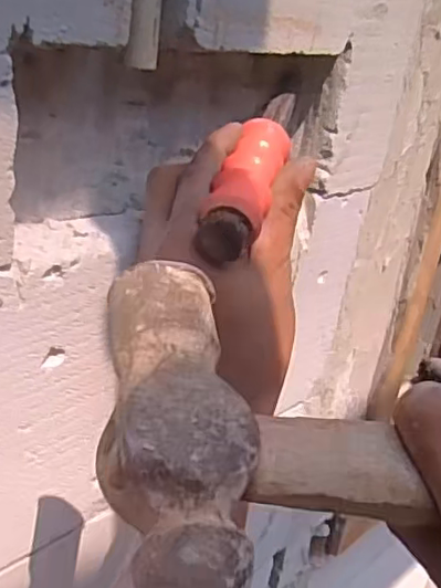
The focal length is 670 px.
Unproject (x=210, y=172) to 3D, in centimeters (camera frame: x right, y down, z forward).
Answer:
(-0.5, -6.2, 33.9)

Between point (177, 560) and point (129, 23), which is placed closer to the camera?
point (177, 560)

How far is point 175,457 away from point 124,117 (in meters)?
0.254

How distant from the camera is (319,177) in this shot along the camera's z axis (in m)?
0.475

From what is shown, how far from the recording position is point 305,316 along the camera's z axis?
1.751 feet

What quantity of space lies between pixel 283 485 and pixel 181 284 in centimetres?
6.8

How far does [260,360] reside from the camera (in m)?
0.337

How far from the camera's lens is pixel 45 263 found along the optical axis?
0.326 meters

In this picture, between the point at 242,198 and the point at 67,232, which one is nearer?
the point at 242,198

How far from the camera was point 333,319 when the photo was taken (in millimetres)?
572

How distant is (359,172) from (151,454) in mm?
386

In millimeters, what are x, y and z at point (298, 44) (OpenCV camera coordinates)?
(46, -147, 395)

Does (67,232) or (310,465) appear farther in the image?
(67,232)

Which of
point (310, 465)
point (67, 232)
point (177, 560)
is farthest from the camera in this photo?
point (67, 232)

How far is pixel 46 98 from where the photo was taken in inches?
13.06

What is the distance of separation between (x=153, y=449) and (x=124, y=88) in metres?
0.253

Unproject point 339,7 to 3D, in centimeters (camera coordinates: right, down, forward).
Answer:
(7.3, -17.6, 41.0)

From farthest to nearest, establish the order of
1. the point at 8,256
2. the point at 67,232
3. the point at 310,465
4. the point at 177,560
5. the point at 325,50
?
the point at 325,50 > the point at 67,232 > the point at 8,256 > the point at 310,465 > the point at 177,560

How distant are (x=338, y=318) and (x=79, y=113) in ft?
1.031

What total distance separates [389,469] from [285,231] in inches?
6.85

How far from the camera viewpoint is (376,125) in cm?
49.2

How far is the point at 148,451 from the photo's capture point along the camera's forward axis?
16.0 centimetres

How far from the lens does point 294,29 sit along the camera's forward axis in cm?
38.8
